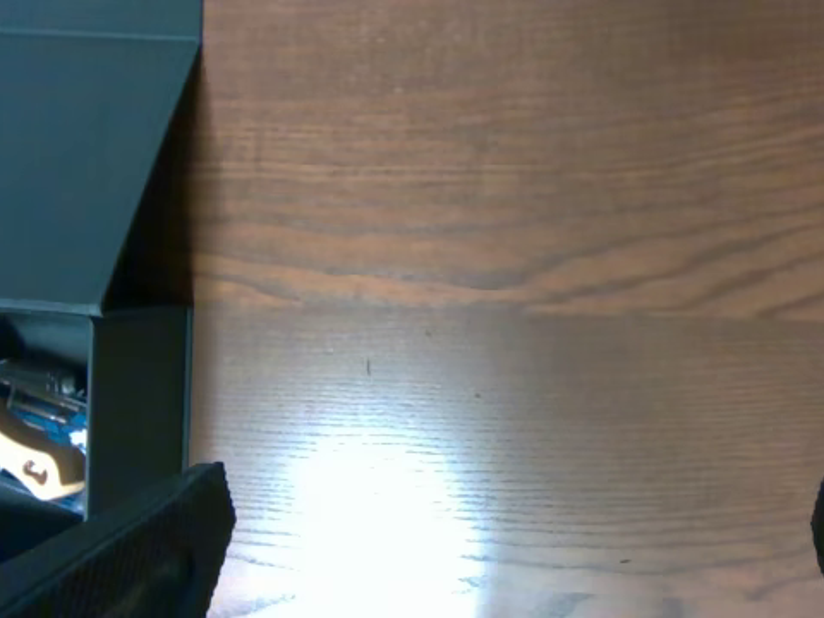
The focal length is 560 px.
- Gripper needs to go left or right to reach the lid?
- left
- If the gripper moves 200 millimeters in the direction it points, is it still short of the lid, or not? Reply YES or NO.
- YES
- Gripper-frame vertical error to the lid? A rough figure will do.
- up: 64 millimeters
